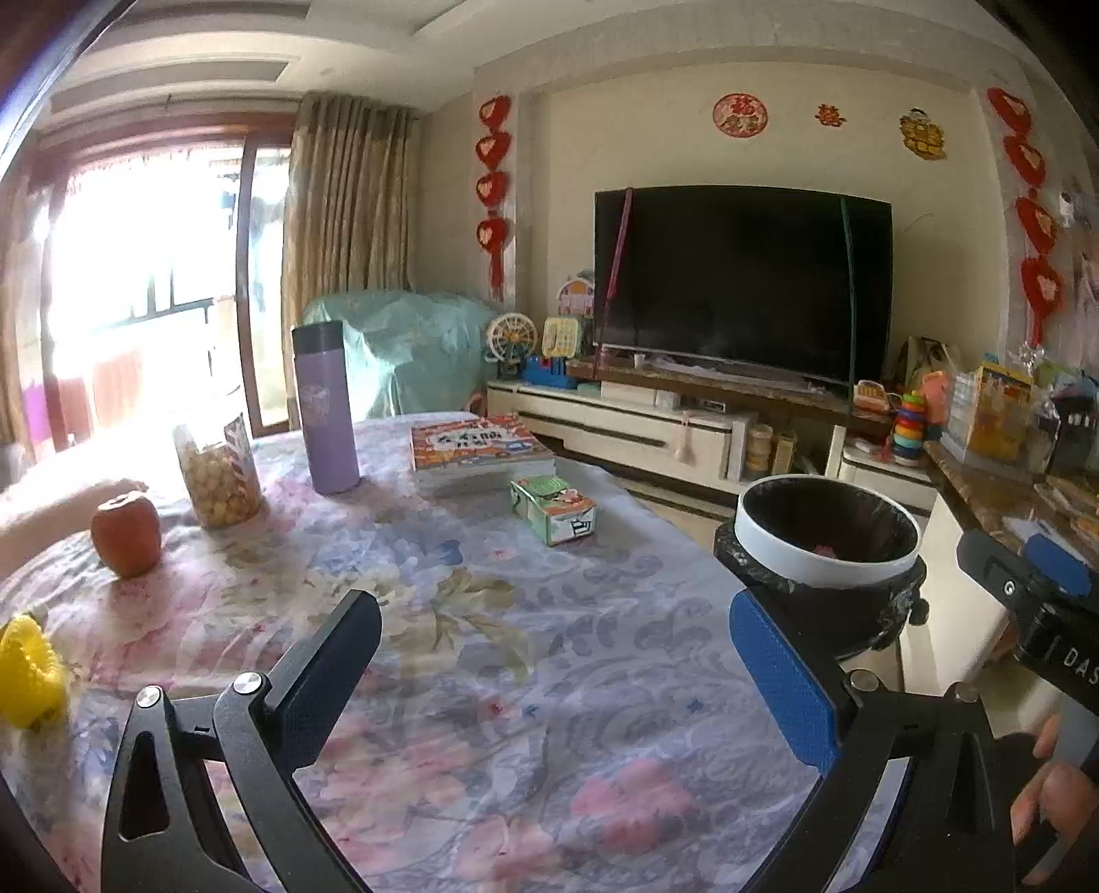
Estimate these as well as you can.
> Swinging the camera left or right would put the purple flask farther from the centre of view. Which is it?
Right.
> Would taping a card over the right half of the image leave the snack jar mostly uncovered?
Yes.
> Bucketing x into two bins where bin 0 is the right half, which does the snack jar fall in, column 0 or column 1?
Column 1.
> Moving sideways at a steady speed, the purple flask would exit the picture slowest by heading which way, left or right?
Right.
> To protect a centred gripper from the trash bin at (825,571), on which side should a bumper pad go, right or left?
Right.
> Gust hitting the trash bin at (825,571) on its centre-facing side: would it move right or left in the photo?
Right.
